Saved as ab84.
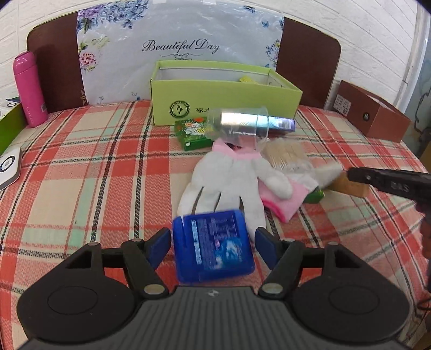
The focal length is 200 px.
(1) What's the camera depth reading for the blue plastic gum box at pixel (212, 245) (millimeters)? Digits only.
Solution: 130
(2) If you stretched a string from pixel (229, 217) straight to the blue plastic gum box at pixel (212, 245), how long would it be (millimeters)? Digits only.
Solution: 25
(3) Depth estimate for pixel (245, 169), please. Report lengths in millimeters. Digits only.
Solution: 246
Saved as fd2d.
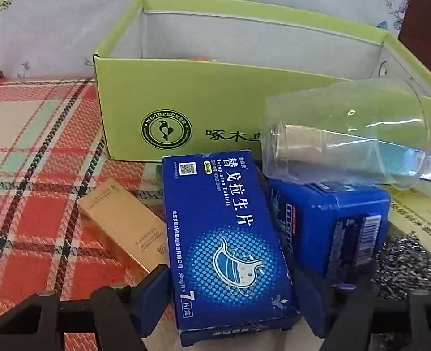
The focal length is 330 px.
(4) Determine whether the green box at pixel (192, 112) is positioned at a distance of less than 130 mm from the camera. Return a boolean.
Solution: false
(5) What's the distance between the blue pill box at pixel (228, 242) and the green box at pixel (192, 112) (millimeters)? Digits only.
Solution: 97
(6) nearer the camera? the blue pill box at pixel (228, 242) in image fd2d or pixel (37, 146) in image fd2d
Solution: blue pill box at pixel (228, 242) in image fd2d
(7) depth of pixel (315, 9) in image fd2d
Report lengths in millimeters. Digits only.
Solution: 311
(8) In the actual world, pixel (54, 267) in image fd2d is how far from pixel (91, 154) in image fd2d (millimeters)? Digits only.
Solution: 101
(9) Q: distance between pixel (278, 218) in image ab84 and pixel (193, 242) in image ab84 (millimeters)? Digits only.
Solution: 138
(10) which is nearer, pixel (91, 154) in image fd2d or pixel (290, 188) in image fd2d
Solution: pixel (290, 188) in image fd2d
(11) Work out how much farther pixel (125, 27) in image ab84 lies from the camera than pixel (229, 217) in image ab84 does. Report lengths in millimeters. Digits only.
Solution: 158
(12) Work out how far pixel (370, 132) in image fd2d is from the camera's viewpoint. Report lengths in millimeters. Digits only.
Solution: 149
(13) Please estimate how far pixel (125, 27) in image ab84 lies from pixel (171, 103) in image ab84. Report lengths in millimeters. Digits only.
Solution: 233
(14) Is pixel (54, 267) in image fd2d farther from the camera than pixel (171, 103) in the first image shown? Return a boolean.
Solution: false
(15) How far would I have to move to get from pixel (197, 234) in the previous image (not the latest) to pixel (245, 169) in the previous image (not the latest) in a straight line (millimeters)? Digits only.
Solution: 134
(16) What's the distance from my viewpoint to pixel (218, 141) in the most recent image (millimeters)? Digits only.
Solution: 238
